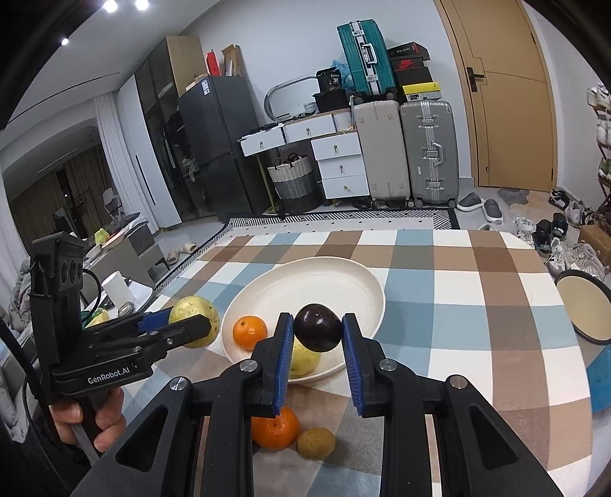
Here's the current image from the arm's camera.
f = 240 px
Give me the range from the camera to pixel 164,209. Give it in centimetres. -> Roughly 349.0 cm from the viewpoint.
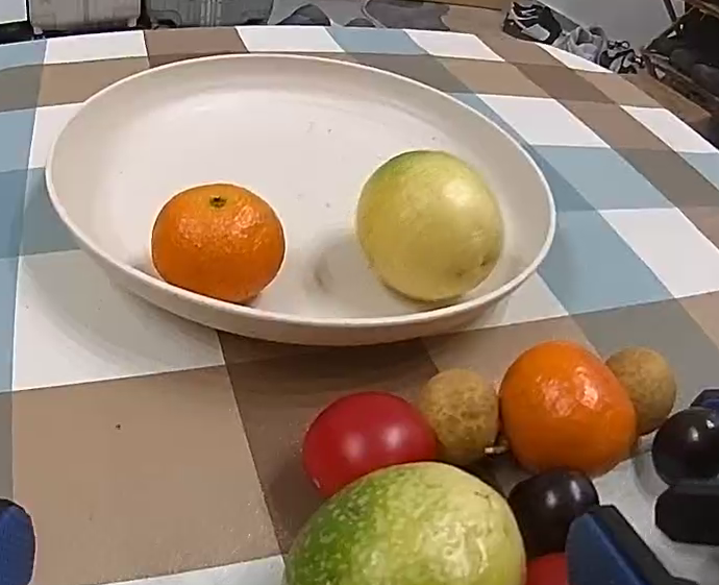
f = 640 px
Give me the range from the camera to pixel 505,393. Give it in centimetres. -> Roughly 21.4 cm from the viewpoint.
